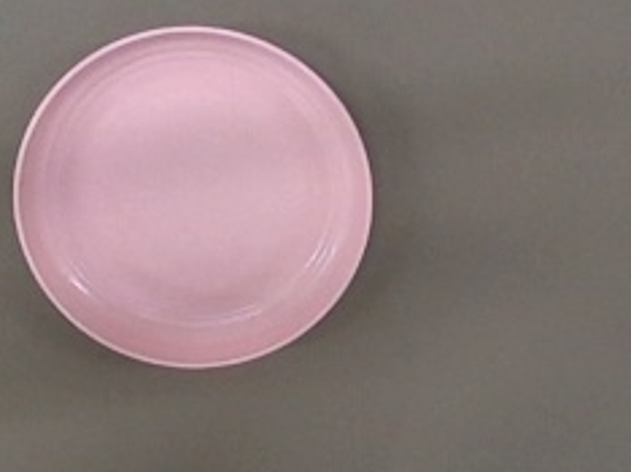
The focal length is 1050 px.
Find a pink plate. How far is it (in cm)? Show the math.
Location: (192, 171)
Endpoints: (14, 196), (370, 196)
Size in pixels = 370 - 14 = 356 px
Actual size ≈ 19.7 cm
Depth = focal length × actual size / size in pixels = 1050 × 19.7 / 356 = 58.1 cm
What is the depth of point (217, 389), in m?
0.640
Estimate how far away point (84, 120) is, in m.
0.582
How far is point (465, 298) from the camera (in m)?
0.628
